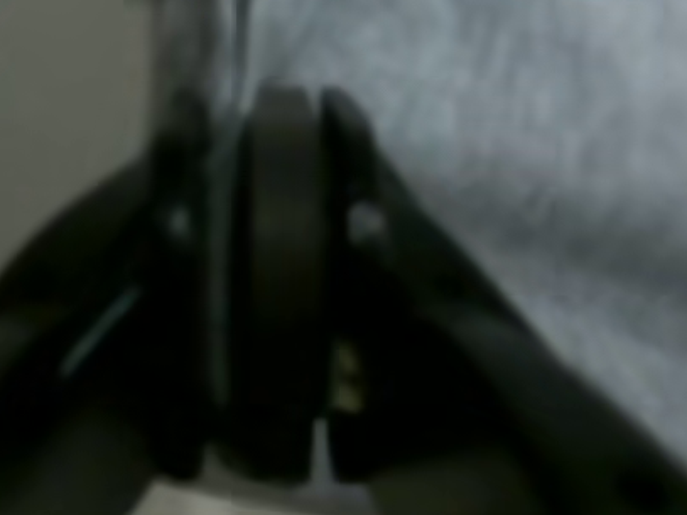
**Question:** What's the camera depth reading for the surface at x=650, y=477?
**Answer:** Approximately 6.7cm.

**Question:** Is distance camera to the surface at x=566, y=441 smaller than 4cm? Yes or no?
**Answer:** No.

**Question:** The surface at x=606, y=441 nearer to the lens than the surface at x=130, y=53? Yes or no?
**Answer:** Yes.

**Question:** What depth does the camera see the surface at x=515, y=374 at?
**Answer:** Approximately 7.4cm.

